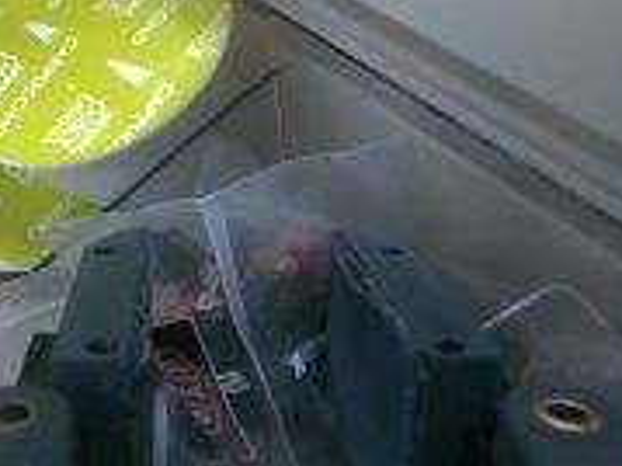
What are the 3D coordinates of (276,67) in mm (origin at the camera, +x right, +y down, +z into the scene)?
(-6, -29, 133)

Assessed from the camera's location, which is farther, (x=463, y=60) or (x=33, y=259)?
(x=33, y=259)

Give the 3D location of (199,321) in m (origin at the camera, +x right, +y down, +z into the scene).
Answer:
(-0.014, 0.011, 0.093)

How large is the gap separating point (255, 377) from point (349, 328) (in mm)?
13

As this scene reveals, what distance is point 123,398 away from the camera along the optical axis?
6.9 centimetres

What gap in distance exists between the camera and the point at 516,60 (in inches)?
3.71

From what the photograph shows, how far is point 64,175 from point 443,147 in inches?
2.26

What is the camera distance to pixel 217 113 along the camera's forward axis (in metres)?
0.127

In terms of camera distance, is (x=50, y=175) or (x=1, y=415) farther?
(x=50, y=175)

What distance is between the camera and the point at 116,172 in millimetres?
118

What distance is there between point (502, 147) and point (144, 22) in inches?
2.38

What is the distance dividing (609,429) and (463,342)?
0.046 ft

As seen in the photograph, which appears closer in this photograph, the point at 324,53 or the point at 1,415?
the point at 1,415

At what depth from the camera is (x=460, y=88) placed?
0.105 metres

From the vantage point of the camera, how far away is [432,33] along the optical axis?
102 mm

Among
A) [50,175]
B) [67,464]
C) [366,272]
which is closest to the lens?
[67,464]

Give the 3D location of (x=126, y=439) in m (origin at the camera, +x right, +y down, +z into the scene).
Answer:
(-0.018, 0.020, 0.070)

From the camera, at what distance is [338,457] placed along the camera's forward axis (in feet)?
0.300

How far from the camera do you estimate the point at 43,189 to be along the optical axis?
135 millimetres

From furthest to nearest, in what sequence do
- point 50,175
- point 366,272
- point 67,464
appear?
point 50,175
point 366,272
point 67,464

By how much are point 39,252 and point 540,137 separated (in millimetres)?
82

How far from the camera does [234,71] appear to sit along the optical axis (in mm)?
127

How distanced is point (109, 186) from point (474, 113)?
0.186 ft
